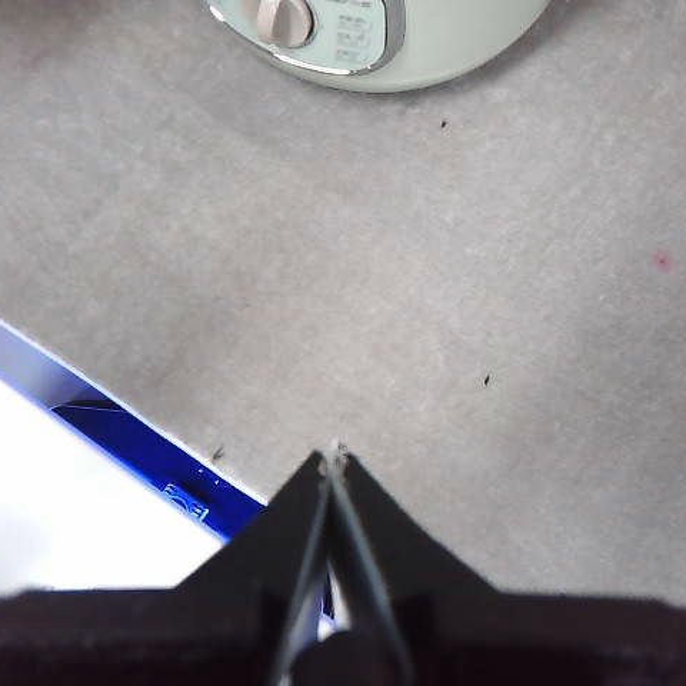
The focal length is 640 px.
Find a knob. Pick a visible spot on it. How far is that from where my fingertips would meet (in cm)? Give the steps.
Where the fingertips would meet: at (336, 465), depth ≈ 13.4 cm
Knob: at (292, 22), depth ≈ 32.7 cm
Forward = object depth − fingertip depth = 32.7 − 13.4 = 19.3 cm
Right of the fingertips ≈ -2.3 cm
Down from the fingertips ≈ -18.7 cm
Total distance = √(forward² + right² + down²) = √(19.3² + (-2.3)² + (-18.7)²) = 27.0 cm
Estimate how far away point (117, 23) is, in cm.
42.4
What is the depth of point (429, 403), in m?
0.381
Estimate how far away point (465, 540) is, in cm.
36.7
